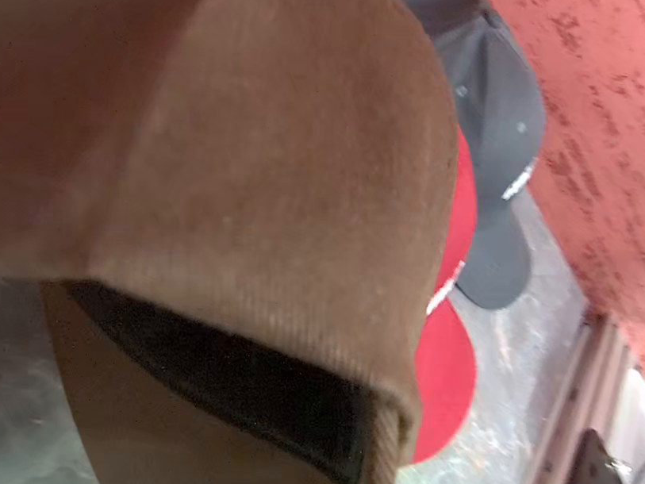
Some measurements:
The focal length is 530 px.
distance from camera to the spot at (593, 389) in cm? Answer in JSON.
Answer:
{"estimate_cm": 53.8}
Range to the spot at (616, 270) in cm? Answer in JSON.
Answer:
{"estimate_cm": 63.9}
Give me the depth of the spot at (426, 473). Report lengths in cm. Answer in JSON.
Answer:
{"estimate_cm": 33.2}
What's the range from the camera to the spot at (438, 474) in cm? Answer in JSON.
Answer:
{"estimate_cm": 33.8}
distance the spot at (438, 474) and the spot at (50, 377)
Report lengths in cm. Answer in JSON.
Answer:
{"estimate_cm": 23.4}
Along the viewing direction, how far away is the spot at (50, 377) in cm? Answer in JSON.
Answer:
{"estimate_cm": 21.6}
